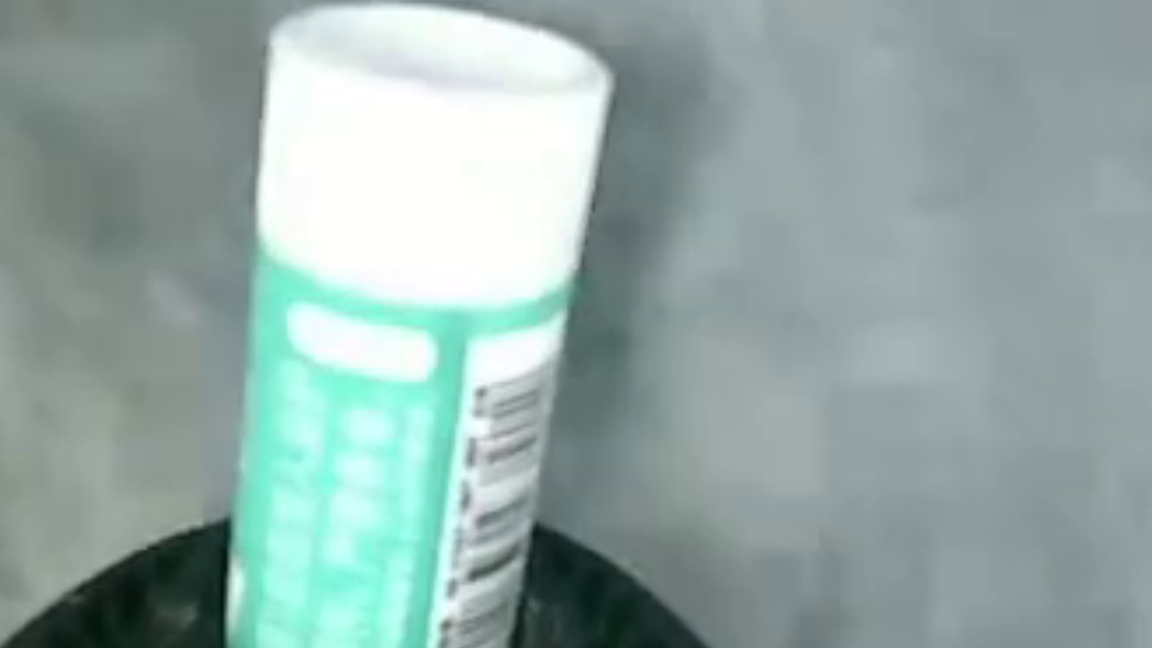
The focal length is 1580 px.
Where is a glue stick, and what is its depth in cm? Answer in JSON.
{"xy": [432, 134], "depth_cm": 9.4}
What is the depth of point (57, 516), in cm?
12.5
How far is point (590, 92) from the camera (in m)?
0.096
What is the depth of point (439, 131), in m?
0.094
